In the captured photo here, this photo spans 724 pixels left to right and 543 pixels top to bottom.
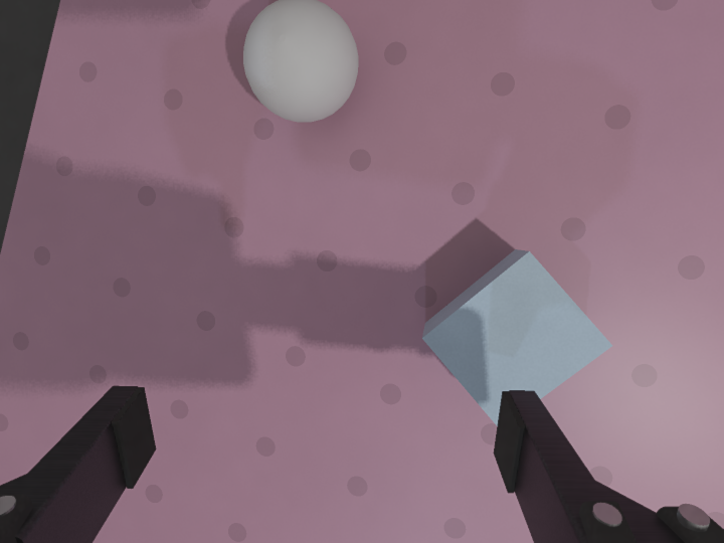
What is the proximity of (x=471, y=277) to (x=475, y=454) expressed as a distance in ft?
0.229

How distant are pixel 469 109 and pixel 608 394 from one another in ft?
0.388

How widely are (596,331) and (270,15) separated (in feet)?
0.465

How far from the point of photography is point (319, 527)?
0.194 meters

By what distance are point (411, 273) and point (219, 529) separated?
0.463 feet

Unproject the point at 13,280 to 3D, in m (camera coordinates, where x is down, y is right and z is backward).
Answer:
(0.004, -0.160, -0.212)

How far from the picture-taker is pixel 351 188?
18.2 cm

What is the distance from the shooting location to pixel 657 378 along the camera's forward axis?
0.167 meters

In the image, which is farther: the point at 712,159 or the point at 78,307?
the point at 78,307

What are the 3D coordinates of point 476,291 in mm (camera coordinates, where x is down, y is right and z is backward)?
(7, 38, -155)

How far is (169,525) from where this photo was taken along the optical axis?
0.677 feet

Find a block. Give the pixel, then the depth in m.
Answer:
(513, 333), 0.147 m

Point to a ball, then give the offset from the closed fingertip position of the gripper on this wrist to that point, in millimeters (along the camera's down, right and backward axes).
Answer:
(301, 59), offset (-105, -9, -21)

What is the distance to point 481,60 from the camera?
17.0cm

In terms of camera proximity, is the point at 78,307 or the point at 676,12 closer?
the point at 676,12

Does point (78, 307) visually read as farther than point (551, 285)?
Yes

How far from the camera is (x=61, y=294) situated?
0.208m

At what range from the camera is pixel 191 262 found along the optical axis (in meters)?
0.196

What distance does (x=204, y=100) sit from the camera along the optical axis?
0.190 meters
